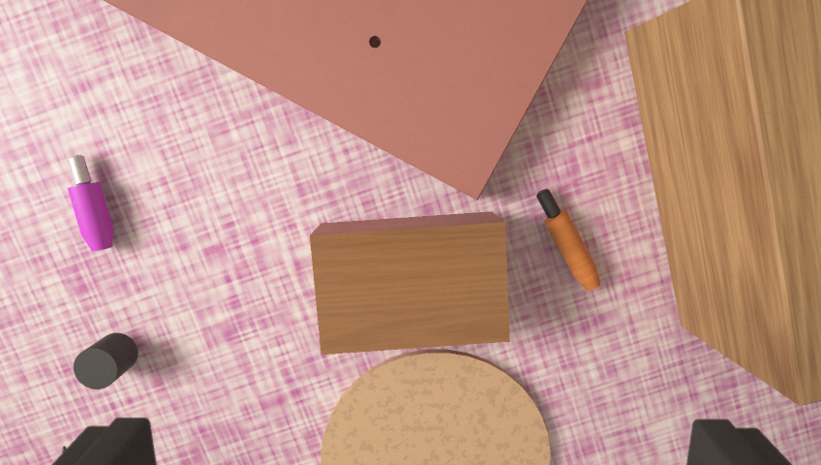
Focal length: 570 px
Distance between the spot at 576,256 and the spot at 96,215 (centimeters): 18.1
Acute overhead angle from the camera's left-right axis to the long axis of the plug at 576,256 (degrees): 60
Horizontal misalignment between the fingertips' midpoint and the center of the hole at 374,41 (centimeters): 8.6
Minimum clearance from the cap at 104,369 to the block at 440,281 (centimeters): 7.8
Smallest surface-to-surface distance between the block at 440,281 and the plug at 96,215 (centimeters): 7.9
